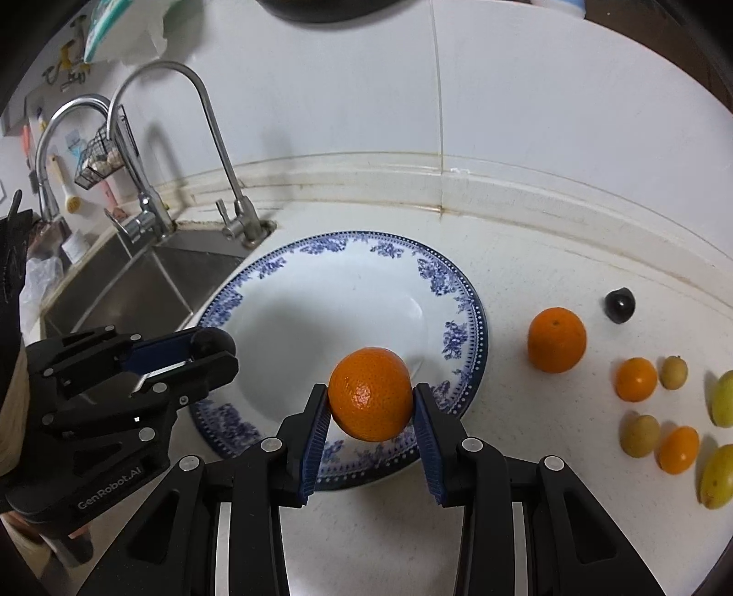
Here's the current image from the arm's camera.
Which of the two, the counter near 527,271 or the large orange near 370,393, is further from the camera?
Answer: It's the counter.
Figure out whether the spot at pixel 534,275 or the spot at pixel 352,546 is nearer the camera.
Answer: The spot at pixel 352,546.
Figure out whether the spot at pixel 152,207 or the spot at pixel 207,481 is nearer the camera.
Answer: The closer one is the spot at pixel 207,481.
